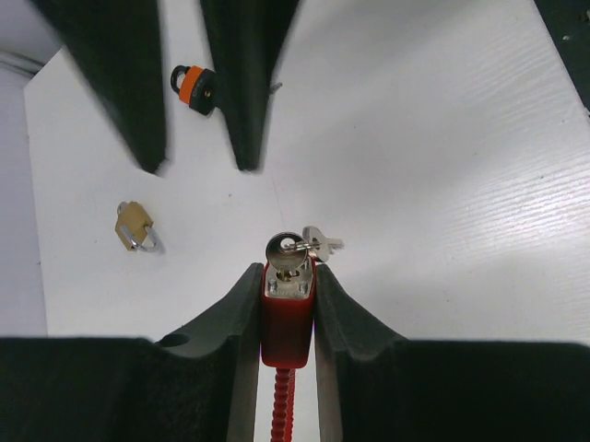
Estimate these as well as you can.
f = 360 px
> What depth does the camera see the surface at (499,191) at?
Judging by eye, the surface at (499,191) is 25.0 cm from the camera.
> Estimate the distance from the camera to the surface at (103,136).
Relative to the camera, the surface at (103,136) sits at a depth of 50.2 cm.
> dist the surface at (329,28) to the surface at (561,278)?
The direct distance between the surface at (329,28) and the surface at (561,278) works out to 27.6 cm.
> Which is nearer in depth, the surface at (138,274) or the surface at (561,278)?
Of the two, the surface at (138,274) and the surface at (561,278), the one nearest the camera is the surface at (561,278).
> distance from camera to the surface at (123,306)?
The depth of the surface at (123,306) is 45.6 cm.
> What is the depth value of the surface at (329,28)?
The distance from the camera to the surface at (329,28) is 32.8 cm.
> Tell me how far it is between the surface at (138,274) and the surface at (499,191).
Going straight from the surface at (138,274) to the surface at (499,191) covers 39.9 cm.
